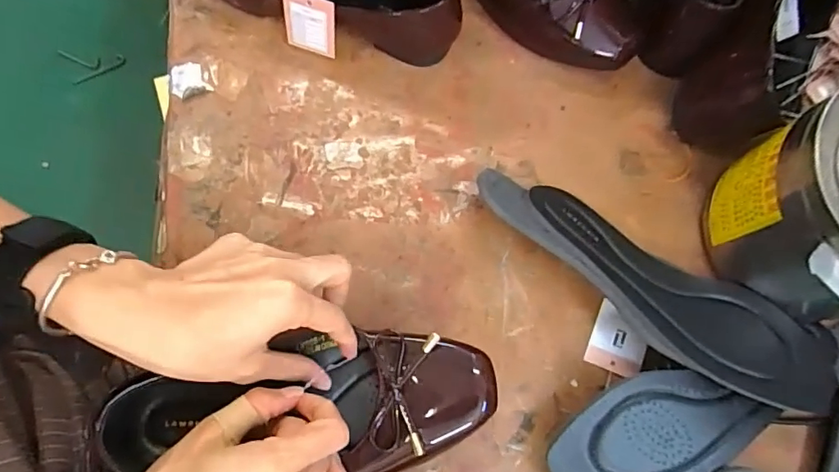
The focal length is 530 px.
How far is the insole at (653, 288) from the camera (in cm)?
36.9
